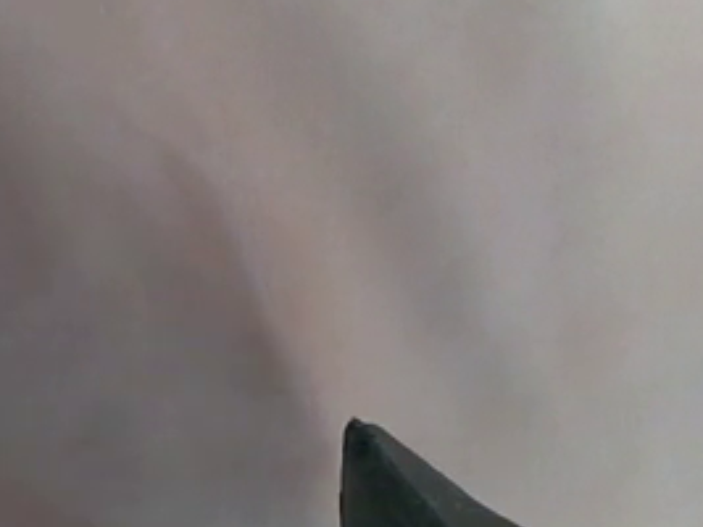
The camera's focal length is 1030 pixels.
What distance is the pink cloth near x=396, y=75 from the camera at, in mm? 161mm.
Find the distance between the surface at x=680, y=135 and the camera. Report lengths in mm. 188mm.
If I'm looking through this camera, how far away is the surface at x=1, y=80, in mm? 136mm.
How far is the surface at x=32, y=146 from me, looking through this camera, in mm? 141mm.
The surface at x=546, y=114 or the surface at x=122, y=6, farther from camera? The surface at x=546, y=114.
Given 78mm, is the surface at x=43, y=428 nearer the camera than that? No.
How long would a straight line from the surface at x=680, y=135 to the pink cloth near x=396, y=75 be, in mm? 56mm.
